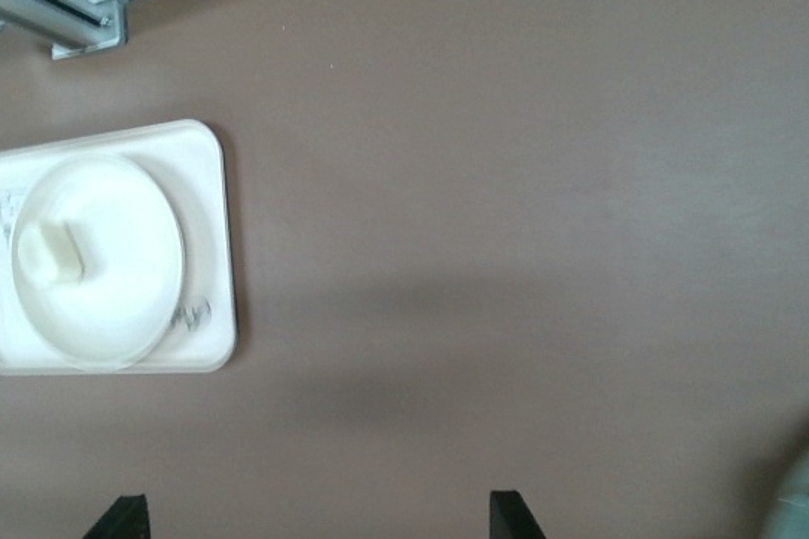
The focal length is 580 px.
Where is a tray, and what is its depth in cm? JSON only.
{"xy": [213, 173], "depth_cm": 49.1}
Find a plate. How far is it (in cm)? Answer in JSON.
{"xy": [124, 283], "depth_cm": 52.8}
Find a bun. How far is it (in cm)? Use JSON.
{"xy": [49, 249], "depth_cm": 51.8}
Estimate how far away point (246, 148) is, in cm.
49.0
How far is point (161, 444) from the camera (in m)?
0.54
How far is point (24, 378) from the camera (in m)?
0.59
